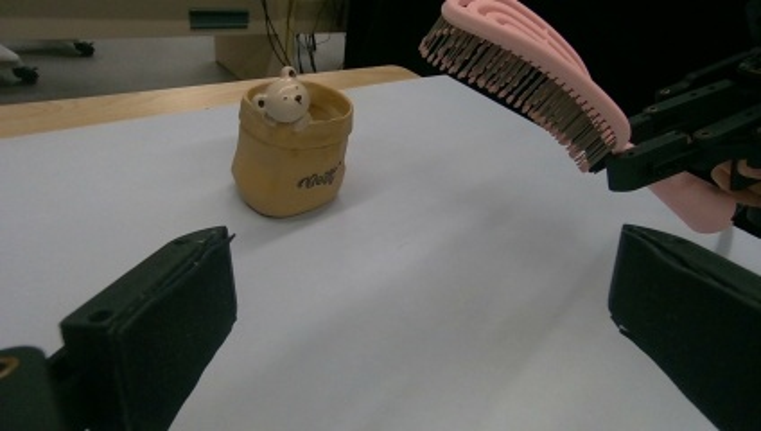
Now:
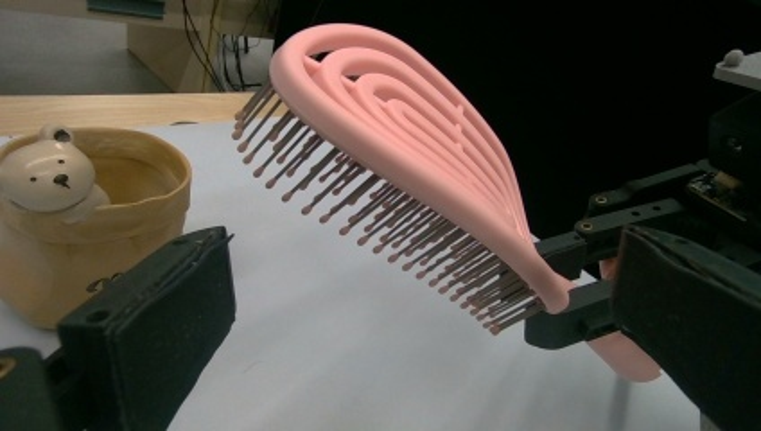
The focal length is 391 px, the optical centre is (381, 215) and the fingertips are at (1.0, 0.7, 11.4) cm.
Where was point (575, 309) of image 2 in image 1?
[643, 153]
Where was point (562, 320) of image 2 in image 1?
[634, 164]
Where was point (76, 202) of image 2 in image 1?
[300, 116]
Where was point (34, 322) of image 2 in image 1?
[262, 209]
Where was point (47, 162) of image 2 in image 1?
[289, 89]
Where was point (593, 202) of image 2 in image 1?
[658, 94]
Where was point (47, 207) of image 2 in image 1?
[287, 119]
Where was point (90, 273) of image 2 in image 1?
[300, 172]
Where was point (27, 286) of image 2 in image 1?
[263, 182]
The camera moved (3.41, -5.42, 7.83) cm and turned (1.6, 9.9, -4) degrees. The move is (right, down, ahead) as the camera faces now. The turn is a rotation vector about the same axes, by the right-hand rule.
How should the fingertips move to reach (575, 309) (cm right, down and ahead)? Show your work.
Same point in image 1: (643, 153)
Lens distortion: small
Without the rotation = (643, 153) rotated by (-1.6, -9.9, 4) degrees = (557, 184)
Disparity in y = 184 - 309 = -125 px
Pixels from centre = 184 - 215 = -31 px
Depth = (focal length · move down - pixels from centre · move ahead) / disparity = (391 · (-5.42) - (-31) · 7.83) / (-125) = (-2119.22 - (-242.73)) / (-125) = -1876.49 / (-125) = 15.0 cm
Right of the camera = (x - centre x) · depth / focal length = (575 - 381) · 15.0 / 391 = 7.4 cm
Down from the camera = (y - centre y) · depth / focal length = (309 - 215) · 15.0 / 391 = 3.6 cm
Offset = (right, down, depth) - fingertips = (7.4, 3.6, 15.0) - (1.0, 0.7, 11.4) = (6.4, 2.9, 3.6) cm
Between the fingers? no
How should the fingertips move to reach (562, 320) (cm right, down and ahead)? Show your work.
Same point in image 1: (634, 164)
Lens distortion: small
Without the rotation = (634, 164) rotated by (-1.6, -9.9, 4) degrees = (549, 193)
Disparity in y = 193 - 320 = -127 px
Pixels from centre = 193 - 215 = -22 px
Depth = (focal length · move down - pixels from centre · move ahead) / disparity = (391 · (-5.42) - (-22) · 7.83) / (-127) = (-2119.22 - (-172.26)) / (-127) = -1946.96 / (-127) = 15.3 cm
Right of the camera = (x - centre x) · depth / focal length = (562 - 381) · 15.3 / 391 = 7.1 cm
Down from the camera = (y - centre y) · depth / focal length = (320 - 215) · 15.3 / 391 = 4.1 cm
Offset = (right, down, depth) - fingertips = (7.1, 4.1, 15.3) - (1.0, 0.7, 11.4) = (6.1, 3.4, 3.9) cm
Between the fingers? no
